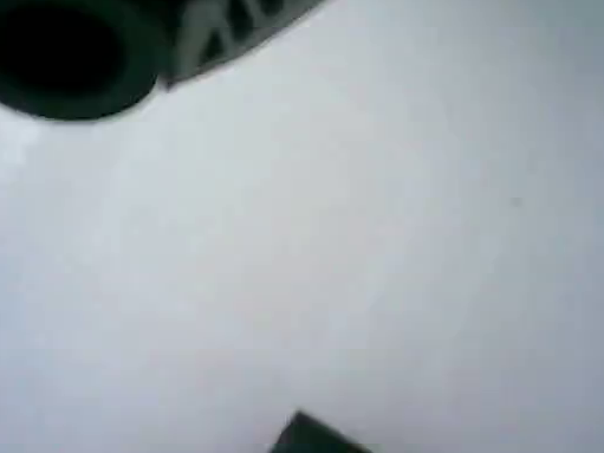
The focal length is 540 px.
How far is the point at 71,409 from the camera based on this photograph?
0.831 ft

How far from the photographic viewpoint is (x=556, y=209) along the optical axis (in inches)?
9.98

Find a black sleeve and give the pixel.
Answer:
(136, 70)

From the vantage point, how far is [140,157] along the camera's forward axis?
0.752ft

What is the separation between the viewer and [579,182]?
25.1cm

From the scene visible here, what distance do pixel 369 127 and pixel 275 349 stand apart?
4.41 inches

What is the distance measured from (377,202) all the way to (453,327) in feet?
0.236

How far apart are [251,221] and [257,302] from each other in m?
0.039

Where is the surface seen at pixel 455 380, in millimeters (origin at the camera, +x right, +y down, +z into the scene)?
(75, 75, 269)

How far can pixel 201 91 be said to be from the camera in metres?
0.226

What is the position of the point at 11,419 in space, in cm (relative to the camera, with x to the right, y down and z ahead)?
(-14.1, 9.3, 25.2)

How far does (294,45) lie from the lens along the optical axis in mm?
225

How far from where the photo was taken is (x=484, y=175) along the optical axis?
0.807 ft

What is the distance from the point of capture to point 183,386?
10.08 inches

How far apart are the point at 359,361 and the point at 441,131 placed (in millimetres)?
113
